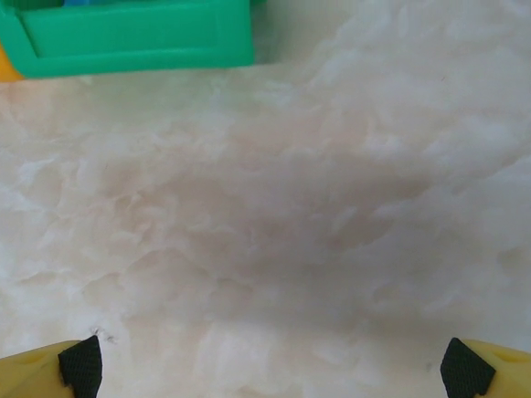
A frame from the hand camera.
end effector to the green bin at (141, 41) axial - 4.3 inches
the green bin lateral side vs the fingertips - Left
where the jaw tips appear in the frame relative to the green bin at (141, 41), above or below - Below
